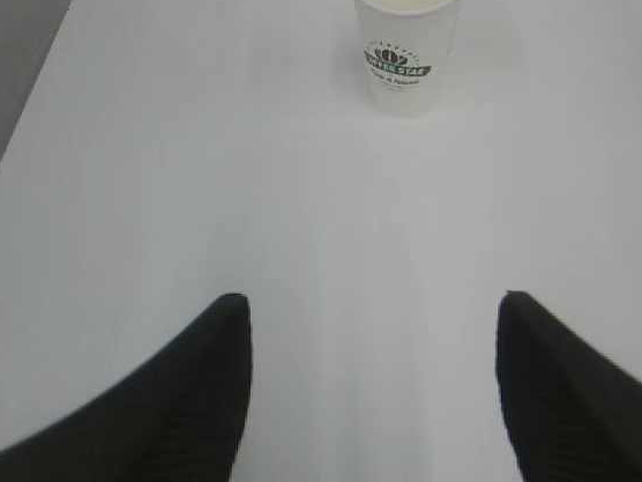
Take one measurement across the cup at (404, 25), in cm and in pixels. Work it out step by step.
Actual size ≈ 7.1 cm
Endpoints: (357, 14), (452, 37)
Size in the image = √((452 - 357)² + (37 - 14)²) = 98 px
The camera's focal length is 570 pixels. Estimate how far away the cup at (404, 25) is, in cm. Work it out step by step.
Depth = focal length × actual size / size in the image = 570 × 7.1 / 98 = 41.3 cm
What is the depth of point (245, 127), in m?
0.48
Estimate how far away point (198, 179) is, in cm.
44.5
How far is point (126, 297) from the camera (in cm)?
38.5
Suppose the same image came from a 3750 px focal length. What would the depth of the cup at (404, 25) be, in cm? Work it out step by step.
Depth = focal length × actual size / size in the image = 3750 × 7.1 / 98 = 271.7 cm
